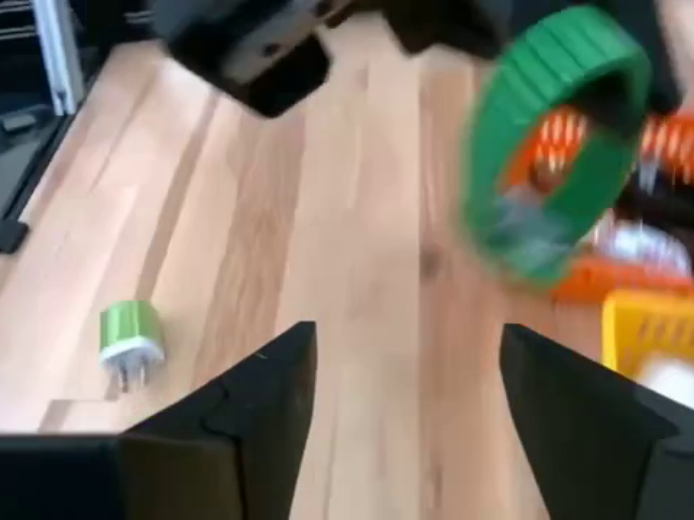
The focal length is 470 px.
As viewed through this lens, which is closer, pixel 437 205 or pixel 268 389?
pixel 268 389

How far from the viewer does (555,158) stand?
29.1 centimetres

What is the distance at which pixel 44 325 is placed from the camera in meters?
0.32

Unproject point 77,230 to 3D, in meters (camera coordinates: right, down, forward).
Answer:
(-0.206, -0.023, 0.365)

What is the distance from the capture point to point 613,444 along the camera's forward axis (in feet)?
0.21

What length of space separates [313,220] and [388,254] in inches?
2.42

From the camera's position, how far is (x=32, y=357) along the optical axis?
1.013 ft

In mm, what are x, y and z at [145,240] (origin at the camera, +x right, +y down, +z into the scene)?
(-146, -14, 346)

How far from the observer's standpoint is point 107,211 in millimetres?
371

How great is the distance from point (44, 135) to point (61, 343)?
233 mm

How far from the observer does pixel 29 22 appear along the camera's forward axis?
1.784ft

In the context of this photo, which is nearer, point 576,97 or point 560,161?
point 576,97

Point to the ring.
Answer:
(554, 137)

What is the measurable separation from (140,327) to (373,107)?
0.788 feet

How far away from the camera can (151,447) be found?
1.62 inches

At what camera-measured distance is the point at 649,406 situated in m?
0.07

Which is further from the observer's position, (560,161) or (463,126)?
(463,126)

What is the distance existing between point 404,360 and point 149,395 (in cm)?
15.0
